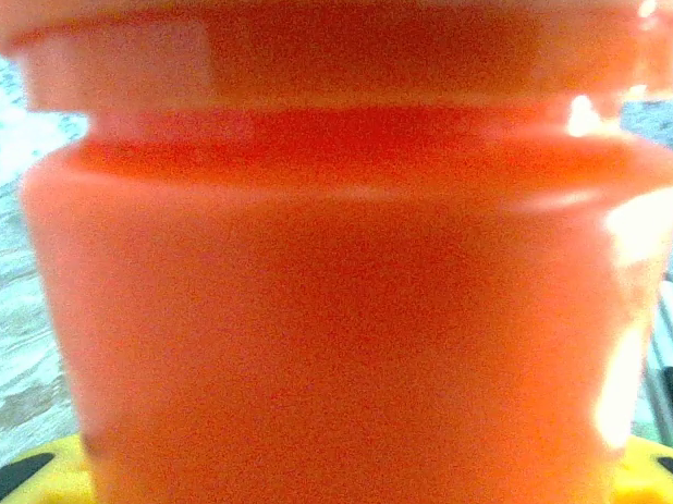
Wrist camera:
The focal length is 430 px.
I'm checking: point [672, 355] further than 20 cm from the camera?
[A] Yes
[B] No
A
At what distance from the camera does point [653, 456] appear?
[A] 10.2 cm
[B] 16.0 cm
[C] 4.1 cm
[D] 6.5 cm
D
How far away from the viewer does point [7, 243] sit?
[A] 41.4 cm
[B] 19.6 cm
A
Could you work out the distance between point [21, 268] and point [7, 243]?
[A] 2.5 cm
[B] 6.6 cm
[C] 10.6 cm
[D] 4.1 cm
D
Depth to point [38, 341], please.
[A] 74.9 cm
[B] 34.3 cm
B
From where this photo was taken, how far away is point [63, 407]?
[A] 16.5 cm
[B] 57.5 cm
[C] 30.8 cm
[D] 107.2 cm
C
